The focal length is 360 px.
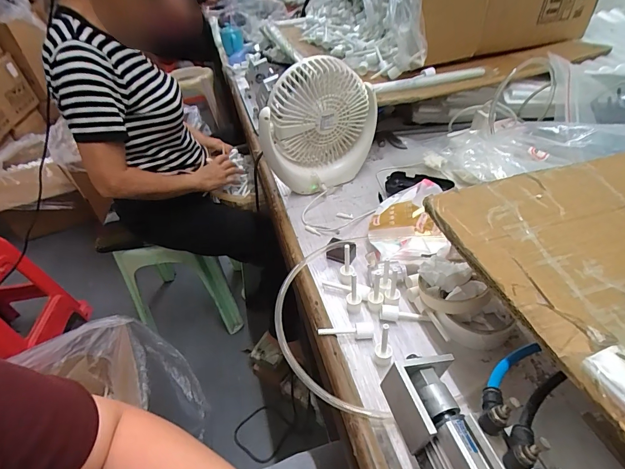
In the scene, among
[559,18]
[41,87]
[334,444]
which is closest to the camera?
[334,444]

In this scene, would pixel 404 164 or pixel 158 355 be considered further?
pixel 158 355

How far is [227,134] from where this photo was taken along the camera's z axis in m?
1.19

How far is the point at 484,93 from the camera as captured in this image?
0.79 metres

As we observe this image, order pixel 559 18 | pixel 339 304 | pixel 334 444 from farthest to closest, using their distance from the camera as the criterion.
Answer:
pixel 559 18 > pixel 334 444 > pixel 339 304

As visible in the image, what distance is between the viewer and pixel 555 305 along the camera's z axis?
0.28 metres

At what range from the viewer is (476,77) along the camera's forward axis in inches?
28.43

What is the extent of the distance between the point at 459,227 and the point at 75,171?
148.2cm

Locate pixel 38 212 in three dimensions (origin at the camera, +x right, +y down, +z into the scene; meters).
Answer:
(-1.203, -0.096, 1.598)

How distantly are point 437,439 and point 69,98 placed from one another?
0.79 m

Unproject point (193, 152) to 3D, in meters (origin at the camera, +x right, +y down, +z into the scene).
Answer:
(-0.313, -0.217, 0.960)

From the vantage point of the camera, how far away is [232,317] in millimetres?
1240

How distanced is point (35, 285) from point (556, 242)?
4.928ft

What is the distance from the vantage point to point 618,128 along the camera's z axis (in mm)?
577

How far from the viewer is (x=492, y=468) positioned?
0.24 metres

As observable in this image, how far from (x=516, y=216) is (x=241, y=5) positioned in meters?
1.76

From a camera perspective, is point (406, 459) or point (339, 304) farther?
point (339, 304)

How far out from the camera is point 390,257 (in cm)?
49.0

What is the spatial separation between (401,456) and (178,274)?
1307 millimetres

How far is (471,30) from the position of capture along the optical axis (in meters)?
0.75

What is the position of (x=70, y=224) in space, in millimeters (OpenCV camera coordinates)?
(-1073, -43, 1615)

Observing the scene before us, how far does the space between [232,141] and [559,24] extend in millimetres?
912

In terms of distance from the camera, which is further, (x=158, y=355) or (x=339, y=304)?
(x=158, y=355)
